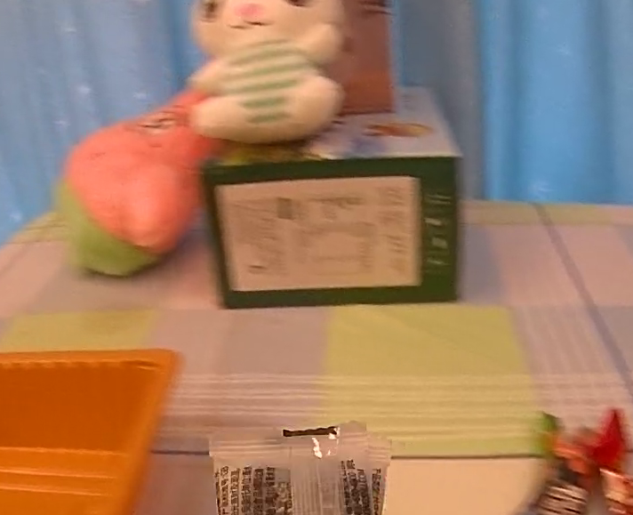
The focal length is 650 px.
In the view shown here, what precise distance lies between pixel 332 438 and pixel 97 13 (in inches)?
35.67

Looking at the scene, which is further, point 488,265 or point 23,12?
point 23,12

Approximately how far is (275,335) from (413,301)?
0.391 feet

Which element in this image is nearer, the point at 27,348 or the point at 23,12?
the point at 27,348

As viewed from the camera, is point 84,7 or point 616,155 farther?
point 84,7

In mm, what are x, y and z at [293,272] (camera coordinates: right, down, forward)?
(-19, 12, 548)

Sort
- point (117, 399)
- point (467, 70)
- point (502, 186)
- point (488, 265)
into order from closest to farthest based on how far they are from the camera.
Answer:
point (117, 399), point (488, 265), point (467, 70), point (502, 186)

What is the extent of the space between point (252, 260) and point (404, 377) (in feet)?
0.54

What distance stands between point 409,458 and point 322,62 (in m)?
0.31

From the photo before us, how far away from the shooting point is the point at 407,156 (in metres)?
0.50

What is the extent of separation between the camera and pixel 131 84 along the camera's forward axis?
0.93 metres

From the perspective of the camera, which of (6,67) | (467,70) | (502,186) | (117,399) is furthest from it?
(6,67)

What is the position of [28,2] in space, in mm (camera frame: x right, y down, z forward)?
(-459, -437, 966)

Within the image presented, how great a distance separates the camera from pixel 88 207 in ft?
1.98

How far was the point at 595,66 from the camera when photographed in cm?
75.4

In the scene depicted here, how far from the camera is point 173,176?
1.996 feet

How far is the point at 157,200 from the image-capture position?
1.899 feet

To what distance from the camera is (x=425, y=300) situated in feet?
1.80

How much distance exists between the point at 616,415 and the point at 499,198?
48.4cm

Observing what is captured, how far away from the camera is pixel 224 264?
551 millimetres

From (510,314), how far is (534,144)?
38.2 centimetres

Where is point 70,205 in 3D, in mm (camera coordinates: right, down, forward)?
(-237, -56, 619)

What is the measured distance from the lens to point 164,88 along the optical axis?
93.4 centimetres
